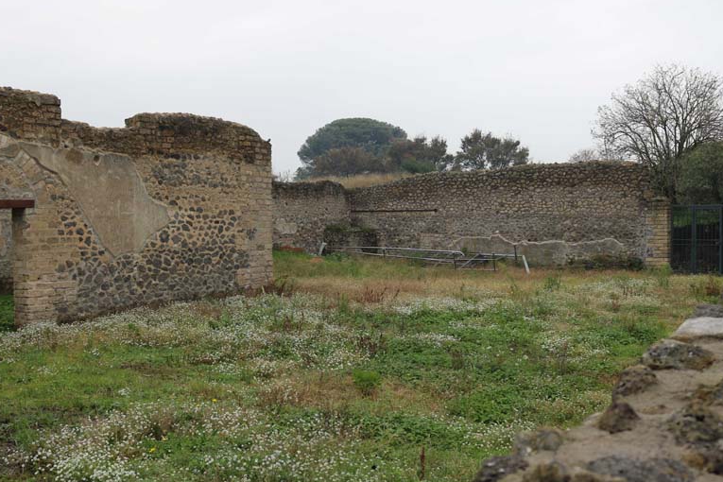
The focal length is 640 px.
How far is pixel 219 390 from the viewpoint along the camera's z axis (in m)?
6.18

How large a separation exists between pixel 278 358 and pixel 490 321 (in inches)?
142

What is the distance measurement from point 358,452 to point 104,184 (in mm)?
7439

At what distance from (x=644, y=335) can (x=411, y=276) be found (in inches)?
318

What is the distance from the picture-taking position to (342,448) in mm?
4673

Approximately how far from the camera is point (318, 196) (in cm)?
2262

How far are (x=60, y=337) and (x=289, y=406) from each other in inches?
176

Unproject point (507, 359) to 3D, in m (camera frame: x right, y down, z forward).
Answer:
(1.65, 1.35, 7.48)

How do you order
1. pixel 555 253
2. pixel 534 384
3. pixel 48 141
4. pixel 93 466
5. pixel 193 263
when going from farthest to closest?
1. pixel 555 253
2. pixel 193 263
3. pixel 48 141
4. pixel 534 384
5. pixel 93 466

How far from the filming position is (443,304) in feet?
36.6

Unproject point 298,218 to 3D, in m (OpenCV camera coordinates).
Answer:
(-2.16, -0.76, 21.73)

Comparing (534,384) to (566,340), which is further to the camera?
(566,340)

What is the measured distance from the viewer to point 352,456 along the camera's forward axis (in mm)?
4537

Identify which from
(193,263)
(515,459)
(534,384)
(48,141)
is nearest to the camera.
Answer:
(515,459)

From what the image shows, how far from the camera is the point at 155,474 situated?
13.7 feet

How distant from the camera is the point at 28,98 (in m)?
9.24

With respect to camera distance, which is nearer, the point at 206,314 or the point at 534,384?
the point at 534,384

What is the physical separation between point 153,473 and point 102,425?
1.06 metres

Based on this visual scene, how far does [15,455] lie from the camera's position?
4.46m

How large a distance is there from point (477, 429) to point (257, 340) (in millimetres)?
3879

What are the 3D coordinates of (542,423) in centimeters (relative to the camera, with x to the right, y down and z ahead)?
(144, 146, 529)

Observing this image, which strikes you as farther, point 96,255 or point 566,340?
point 96,255

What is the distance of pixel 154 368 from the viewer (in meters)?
7.13
